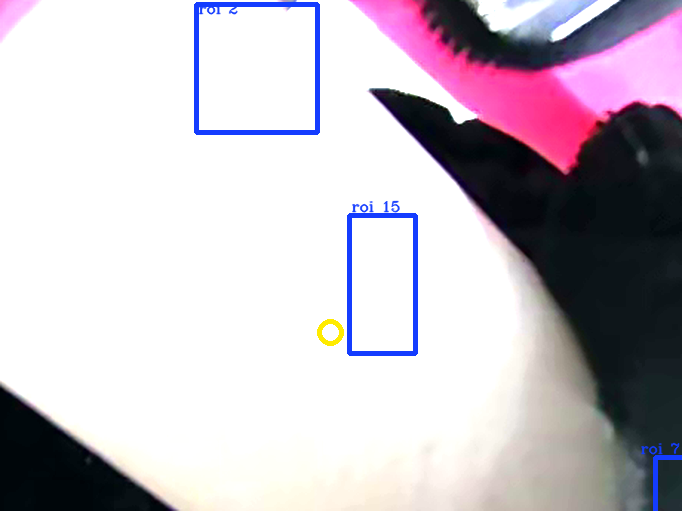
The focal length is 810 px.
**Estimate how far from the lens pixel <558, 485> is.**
Pixel <558, 485> sits about 84 millimetres away.

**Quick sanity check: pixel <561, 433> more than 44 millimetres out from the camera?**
Yes

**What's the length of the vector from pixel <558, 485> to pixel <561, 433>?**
Around 6 millimetres.

